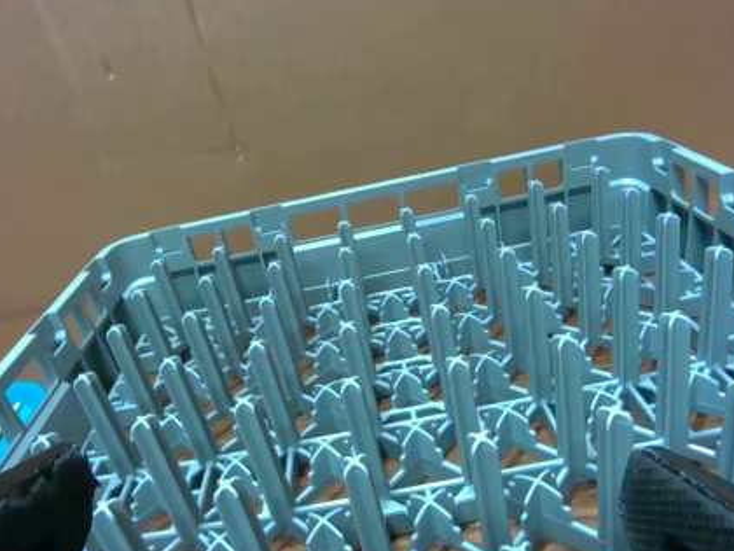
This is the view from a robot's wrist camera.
### The point at (491, 305) nearer to the lens than the point at (563, 44)? (yes/no)
Yes.

### Let me know the depth of the point at (474, 114). No need to be exact. Reply in plain English.
Depth: 57 centimeters.

### If I'm looking through this camera, how far away is the point at (486, 63)? No need to be exact. Reply in plain English.
About 55 centimeters.

